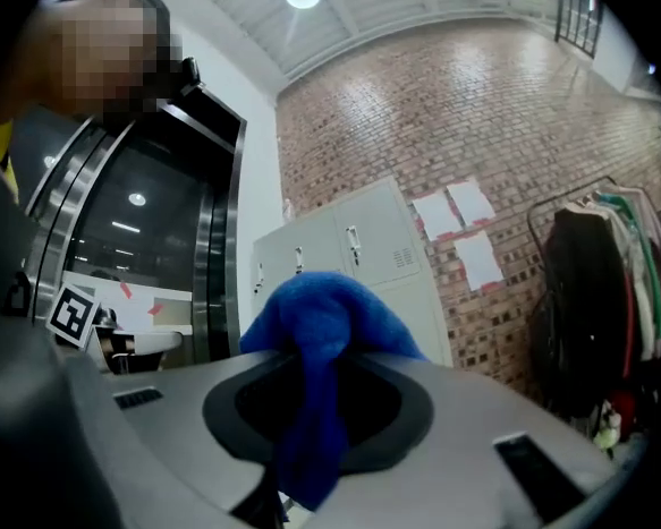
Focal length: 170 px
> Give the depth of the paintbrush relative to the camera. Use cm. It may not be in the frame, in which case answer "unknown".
unknown
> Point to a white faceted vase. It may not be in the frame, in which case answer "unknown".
unknown
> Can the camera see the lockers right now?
yes
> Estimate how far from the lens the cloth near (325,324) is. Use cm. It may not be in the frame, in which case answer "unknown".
8.1 cm
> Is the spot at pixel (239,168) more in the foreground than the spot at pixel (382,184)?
no
